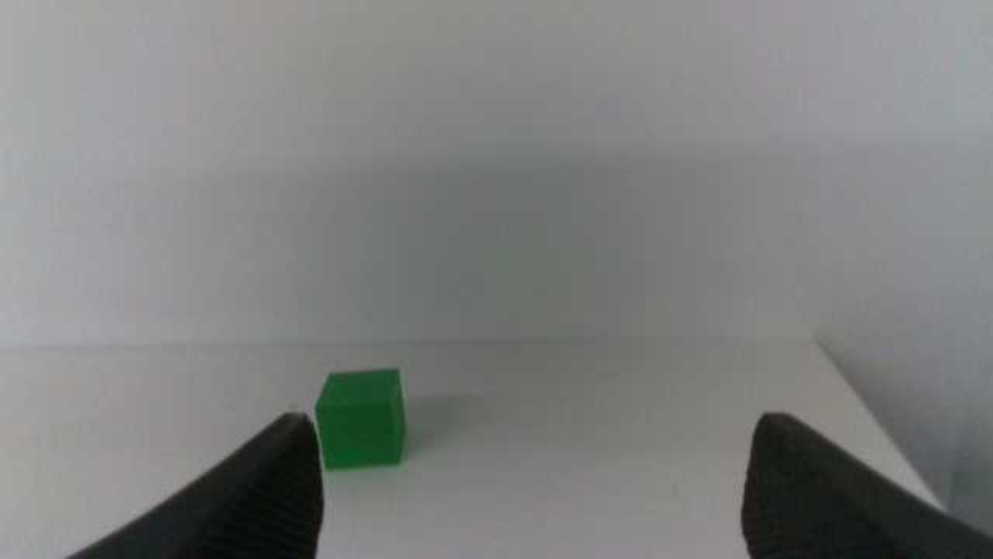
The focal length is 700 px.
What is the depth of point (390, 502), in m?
0.449
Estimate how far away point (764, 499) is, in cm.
11.1
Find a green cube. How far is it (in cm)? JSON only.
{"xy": [360, 418], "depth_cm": 47.3}
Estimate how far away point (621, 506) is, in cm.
43.3
